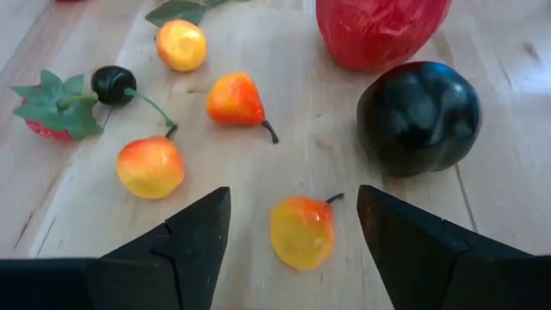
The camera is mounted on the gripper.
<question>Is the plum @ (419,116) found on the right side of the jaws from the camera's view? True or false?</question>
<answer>true</answer>
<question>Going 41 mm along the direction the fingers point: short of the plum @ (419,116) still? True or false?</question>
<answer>false</answer>
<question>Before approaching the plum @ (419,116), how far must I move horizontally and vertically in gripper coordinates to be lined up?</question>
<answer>To center the plum @ (419,116) on the tool axis, the gripper moves 0.054 m right and 0.028 m up.</answer>
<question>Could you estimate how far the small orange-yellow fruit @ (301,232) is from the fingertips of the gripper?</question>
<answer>About 0.015 m from the small orange-yellow fruit @ (301,232).</answer>
